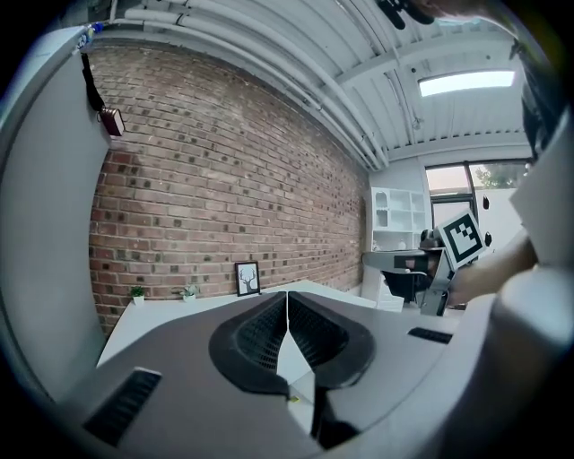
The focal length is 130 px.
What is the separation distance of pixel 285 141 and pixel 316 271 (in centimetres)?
122.5

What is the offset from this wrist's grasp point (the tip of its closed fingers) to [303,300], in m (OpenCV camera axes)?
(0.005, -0.002, -0.020)

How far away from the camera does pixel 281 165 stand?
1002 mm

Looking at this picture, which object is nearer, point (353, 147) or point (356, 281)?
point (353, 147)

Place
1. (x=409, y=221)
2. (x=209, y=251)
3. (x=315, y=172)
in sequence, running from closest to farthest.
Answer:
(x=209, y=251), (x=315, y=172), (x=409, y=221)

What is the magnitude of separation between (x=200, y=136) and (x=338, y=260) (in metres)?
1.751

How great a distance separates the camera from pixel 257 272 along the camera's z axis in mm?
841

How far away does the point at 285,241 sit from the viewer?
1031mm

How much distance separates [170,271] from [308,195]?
115.5 centimetres

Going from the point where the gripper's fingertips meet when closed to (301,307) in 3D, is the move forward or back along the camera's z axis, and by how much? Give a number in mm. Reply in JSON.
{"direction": "back", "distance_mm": 23}

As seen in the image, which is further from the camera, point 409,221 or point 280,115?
point 409,221

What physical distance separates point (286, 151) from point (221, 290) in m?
1.131

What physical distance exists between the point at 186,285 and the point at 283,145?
1189mm

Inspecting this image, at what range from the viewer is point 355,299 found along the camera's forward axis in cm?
74.9

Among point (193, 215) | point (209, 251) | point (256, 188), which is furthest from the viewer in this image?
point (256, 188)

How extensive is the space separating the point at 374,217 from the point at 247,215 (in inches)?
71.82

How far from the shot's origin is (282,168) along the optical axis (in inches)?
39.98

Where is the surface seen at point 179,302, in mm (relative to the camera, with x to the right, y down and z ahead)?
(-527, 372, 530)

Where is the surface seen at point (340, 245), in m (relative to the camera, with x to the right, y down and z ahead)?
(0.684, 0.206, 1.602)

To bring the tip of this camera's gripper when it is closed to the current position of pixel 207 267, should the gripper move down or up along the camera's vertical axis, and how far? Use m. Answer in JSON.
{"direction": "down", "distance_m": 0.160}

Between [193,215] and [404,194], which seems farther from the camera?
[404,194]

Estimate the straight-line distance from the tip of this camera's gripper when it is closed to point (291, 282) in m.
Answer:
1.025

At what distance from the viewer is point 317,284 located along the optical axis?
3.412ft

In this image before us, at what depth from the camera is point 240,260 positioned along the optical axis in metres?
0.797

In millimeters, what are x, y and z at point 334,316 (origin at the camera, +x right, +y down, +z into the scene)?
(28, 50, 67)

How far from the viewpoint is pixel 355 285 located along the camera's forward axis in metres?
1.990

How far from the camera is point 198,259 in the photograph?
0.640 m
